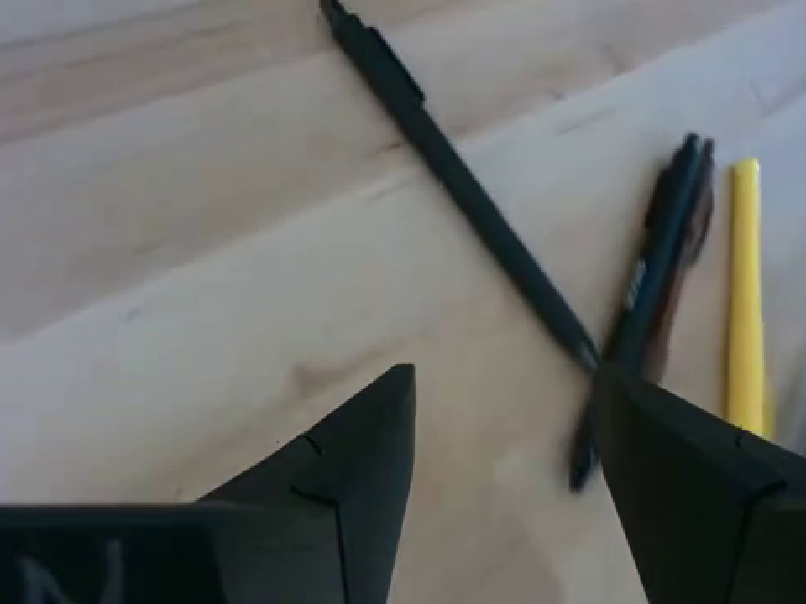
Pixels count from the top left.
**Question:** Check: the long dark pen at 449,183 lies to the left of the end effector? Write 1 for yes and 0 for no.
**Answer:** 1

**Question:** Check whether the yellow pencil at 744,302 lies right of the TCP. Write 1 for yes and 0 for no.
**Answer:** 1

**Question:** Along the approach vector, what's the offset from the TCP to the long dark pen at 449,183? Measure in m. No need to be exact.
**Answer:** 0.08 metres from the fingertips.

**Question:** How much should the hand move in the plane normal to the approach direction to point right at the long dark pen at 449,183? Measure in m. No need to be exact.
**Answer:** Move 0.02 metres left and 0.03 metres up.

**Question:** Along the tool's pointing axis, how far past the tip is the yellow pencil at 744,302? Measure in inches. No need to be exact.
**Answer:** 4 inches ahead.

